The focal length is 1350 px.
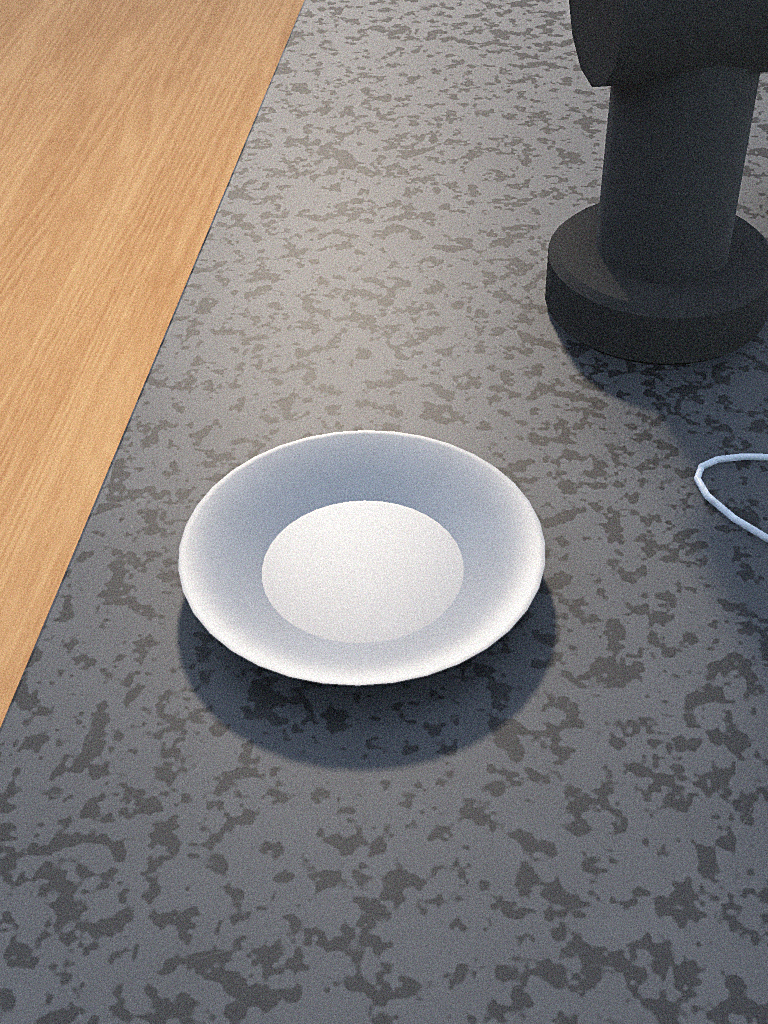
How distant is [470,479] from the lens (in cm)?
60.1

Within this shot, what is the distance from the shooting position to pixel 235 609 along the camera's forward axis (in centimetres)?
54.8

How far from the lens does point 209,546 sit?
573 mm

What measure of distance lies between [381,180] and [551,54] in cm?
21.6

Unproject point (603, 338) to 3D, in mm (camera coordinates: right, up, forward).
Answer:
(111, 88, 683)

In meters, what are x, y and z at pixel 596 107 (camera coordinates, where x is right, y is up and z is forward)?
(0.141, 0.269, 0.900)

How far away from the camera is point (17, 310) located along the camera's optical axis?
1968 mm

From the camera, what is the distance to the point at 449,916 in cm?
45.6

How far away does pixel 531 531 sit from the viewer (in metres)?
0.57

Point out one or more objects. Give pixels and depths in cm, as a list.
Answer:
- plate [361,557]: 58.0 cm

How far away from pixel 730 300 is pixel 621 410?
78 mm

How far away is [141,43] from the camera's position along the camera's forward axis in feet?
8.72

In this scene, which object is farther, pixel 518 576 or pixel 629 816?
pixel 518 576

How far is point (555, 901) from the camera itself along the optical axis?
0.46 meters

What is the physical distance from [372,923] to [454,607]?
14.5 cm

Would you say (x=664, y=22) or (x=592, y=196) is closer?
(x=664, y=22)

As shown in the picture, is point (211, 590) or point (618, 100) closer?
point (211, 590)

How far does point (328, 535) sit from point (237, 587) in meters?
0.05
